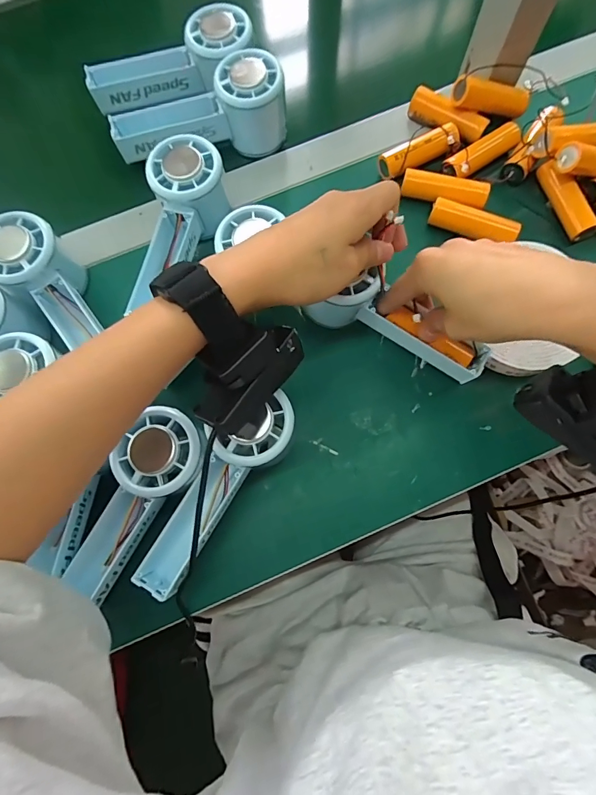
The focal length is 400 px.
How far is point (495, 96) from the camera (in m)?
0.349
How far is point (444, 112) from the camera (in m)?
0.357
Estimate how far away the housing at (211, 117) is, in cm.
36.2
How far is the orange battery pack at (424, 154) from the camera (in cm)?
35.8
